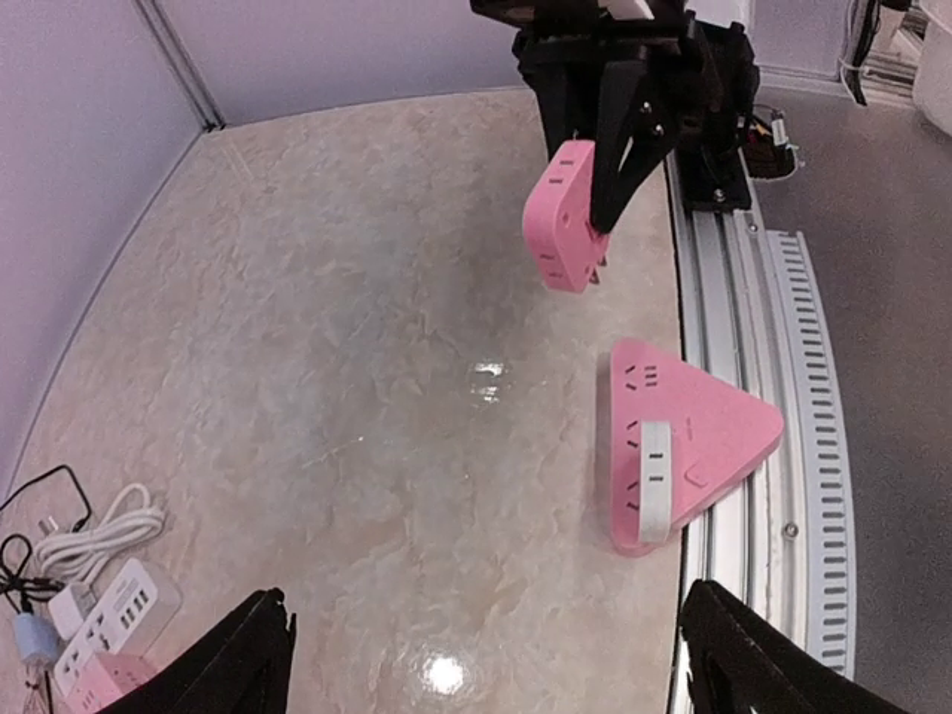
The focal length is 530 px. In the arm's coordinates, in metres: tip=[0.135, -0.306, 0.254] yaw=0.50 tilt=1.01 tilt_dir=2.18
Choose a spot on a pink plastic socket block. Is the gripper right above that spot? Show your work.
Pink plastic socket block: at (567, 246)
Where the gripper would land: (553, 635)
Error right in the picture ≈ 0.028 m
Error up in the picture ≈ 0.151 m
Picture right, in the arm's axes = (cos(yaw), sin(yaw)) = (cos(0.50), sin(0.50)) = (0.878, 0.479)
Picture up, in the arm's axes = (-sin(yaw), cos(yaw)) = (-0.479, 0.878)
Move = error right · picture right + error up · picture up = 0.028 · (0.878, 0.479) + 0.151 · (-0.479, 0.878) = (-0.048, 0.146) m
Goal = tip + move = (0.135, -0.306) + (-0.048, 0.146) = (0.087, -0.160) m
Length of the move = √((-0.048)² + 0.146²) = 0.154 m
Lined up (within 0.02 m)? 0.154 ≥ 0.02, so no
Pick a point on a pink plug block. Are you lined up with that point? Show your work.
Pink plug block: at (110, 676)
Where the gripper would land: (553, 635)
Error right in the picture ≈ -0.312 m
Error up in the picture ≈ -0.061 m
Picture right, in the arm's axes = (cos(yaw), sin(yaw)) = (cos(0.50), sin(0.50)) = (0.878, 0.479)
Picture up, in the arm's axes = (-sin(yaw), cos(yaw)) = (-0.479, 0.878)
Move = error right · picture right + error up · picture up = -0.312 · (0.878, 0.479) + (-0.061) · (-0.479, 0.878) = (-0.245, -0.203) m
Goal = tip + move = (0.135, -0.306) + (-0.245, -0.203) = (-0.110, -0.509) m
Length of the move = √((-0.245)² + (-0.203)²) = 0.318 m
Lined up (within 0.02 m)? 0.318 ≥ 0.02, so no
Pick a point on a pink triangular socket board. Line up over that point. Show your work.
Pink triangular socket board: at (725, 430)
Where the gripper would land: (553, 635)
Error right in the picture ≈ 0.120 m
Error up in the picture ≈ 0.112 m
Picture right, in the arm's axes = (cos(yaw), sin(yaw)) = (cos(0.50), sin(0.50)) = (0.878, 0.479)
Picture up, in the arm's axes = (-sin(yaw), cos(yaw)) = (-0.479, 0.878)
Move = error right · picture right + error up · picture up = 0.120 · (0.878, 0.479) + 0.112 · (-0.479, 0.878) = (0.052, 0.156) m
Goal = tip + move = (0.135, -0.306) + (0.052, 0.156) = (0.187, -0.150) m
Length of the move = √(0.052² + 0.156²) = 0.164 m
Lined up already (within 0.02 m)? 0.164 ≥ 0.02, so no
